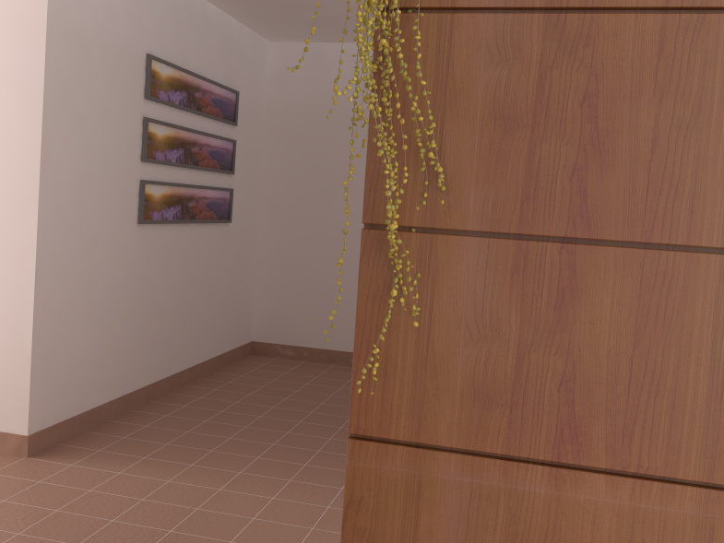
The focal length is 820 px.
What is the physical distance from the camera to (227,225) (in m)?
5.86

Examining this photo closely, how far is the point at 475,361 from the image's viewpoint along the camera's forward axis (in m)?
1.50

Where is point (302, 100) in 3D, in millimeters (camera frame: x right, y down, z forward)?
(-472, -1344, 6390)

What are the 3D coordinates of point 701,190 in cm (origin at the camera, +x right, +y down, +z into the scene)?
(57, -14, 140)

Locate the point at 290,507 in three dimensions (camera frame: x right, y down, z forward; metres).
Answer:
(-0.29, 0.96, 3.34)

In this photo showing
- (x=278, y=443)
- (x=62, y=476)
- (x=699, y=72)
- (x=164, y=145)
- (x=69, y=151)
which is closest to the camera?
(x=699, y=72)

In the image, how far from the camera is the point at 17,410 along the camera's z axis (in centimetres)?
368

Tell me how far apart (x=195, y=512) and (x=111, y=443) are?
0.96 metres

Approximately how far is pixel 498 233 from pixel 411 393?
33cm

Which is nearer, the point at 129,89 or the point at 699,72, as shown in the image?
the point at 699,72

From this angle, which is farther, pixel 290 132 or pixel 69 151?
pixel 290 132

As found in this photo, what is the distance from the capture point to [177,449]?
13.0 feet

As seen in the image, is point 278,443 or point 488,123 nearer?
point 488,123

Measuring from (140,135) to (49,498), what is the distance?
2072 mm

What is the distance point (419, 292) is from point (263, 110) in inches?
202

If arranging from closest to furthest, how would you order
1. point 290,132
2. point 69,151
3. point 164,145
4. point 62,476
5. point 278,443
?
point 62,476, point 69,151, point 278,443, point 164,145, point 290,132

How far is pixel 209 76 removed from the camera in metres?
5.32

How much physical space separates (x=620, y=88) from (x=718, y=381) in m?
0.52

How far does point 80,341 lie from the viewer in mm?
4048

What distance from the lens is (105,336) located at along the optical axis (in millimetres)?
4288

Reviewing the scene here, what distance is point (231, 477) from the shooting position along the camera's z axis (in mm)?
3643

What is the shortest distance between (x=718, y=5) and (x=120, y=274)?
11.8ft

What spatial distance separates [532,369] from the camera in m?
1.48
